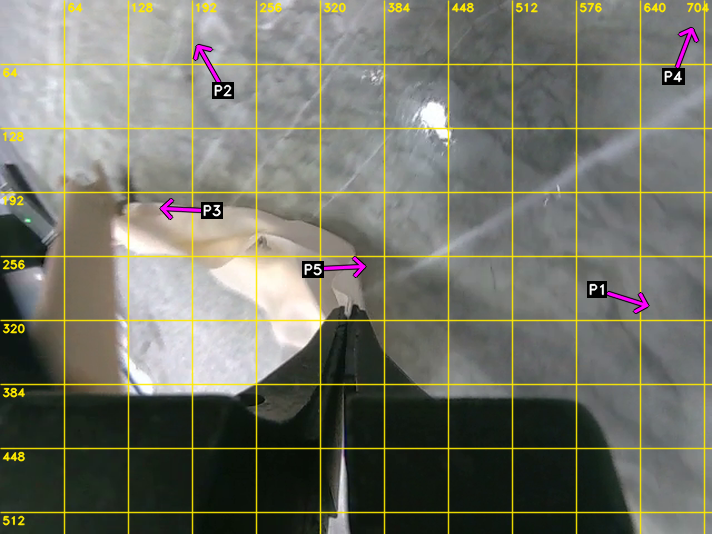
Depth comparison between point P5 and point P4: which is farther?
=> point P5
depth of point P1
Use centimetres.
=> 11 centimetres
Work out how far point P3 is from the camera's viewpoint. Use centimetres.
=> 27 centimetres
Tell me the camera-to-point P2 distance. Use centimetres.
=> 20 centimetres
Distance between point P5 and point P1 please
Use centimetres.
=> 10 centimetres
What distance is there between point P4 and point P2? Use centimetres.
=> 19 centimetres
